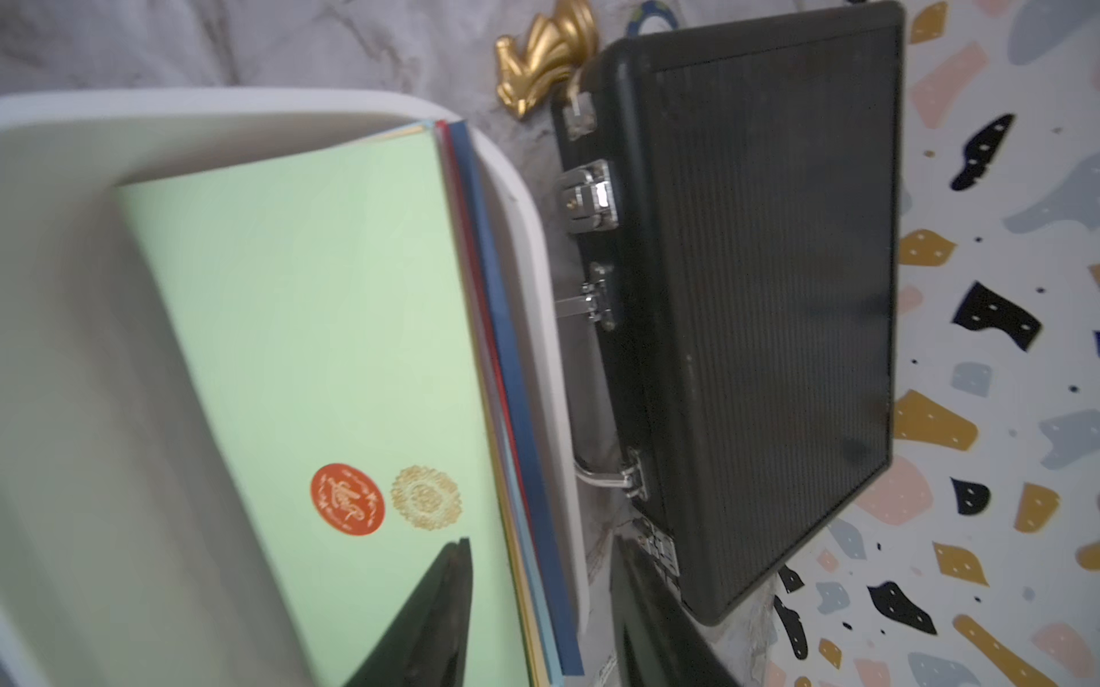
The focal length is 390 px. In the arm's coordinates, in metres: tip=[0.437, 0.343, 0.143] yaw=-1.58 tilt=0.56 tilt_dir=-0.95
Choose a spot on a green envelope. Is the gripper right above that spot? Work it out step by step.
Green envelope: pixel (299, 251)
Where the gripper would land: (486, 478)
Offset right in the image ~ -0.052 m
Offset up in the image ~ 0.072 m
Image right, in the arm's axes = (cos(yaw), sin(yaw)) = (cos(-1.58), sin(-1.58)) = (-0.009, -1.000)
Image up, in the arm's axes = (-sin(yaw), cos(yaw)) = (1.000, -0.009)
Move = offset right * image right + offset up * image up = -0.052 * (-0.009, -1.000) + 0.072 * (1.000, -0.009) = (0.072, 0.051) m
New position = tip + move = (0.437, 0.343) + (0.072, 0.051) = (0.509, 0.394) m
Length of the move = sqrt(0.072**2 + 0.051**2) = 0.088 m
Lined up (within 0.02 m)? 0.088 >= 0.02, so no
